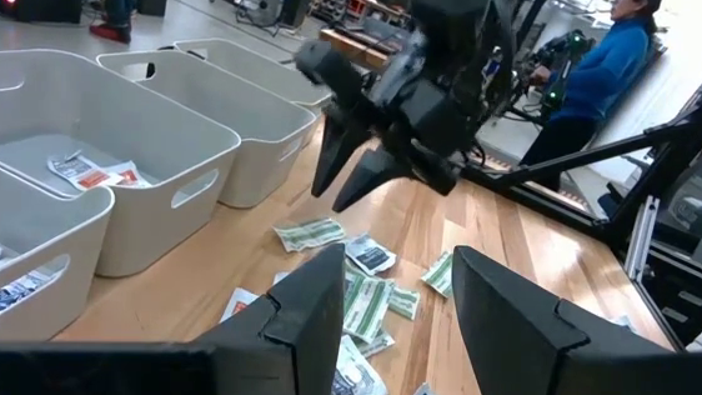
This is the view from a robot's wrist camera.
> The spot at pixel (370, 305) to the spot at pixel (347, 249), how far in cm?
7.9 cm
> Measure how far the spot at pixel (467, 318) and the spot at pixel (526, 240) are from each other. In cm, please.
56.4 cm
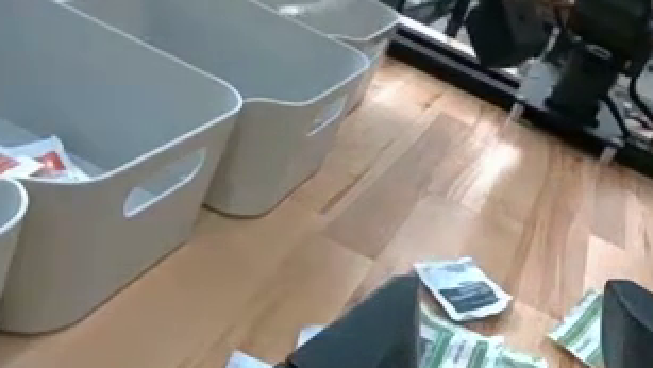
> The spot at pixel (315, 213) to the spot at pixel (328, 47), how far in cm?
11.8 cm
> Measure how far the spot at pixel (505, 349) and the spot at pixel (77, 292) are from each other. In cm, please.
21.7 cm
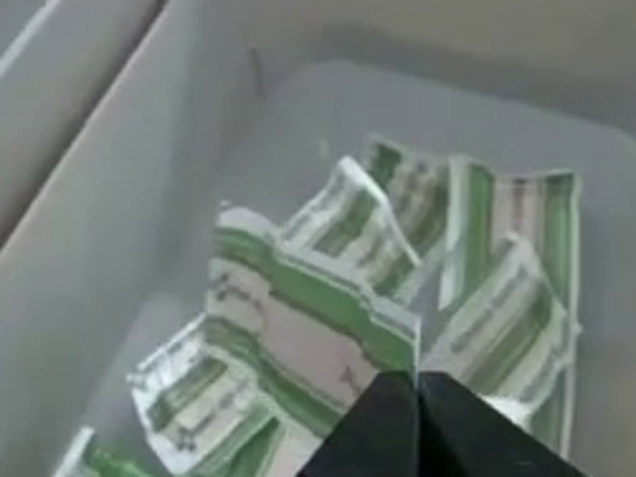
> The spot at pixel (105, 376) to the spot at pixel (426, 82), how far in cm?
12.2 cm
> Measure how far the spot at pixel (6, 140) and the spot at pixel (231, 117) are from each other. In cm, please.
8.3 cm
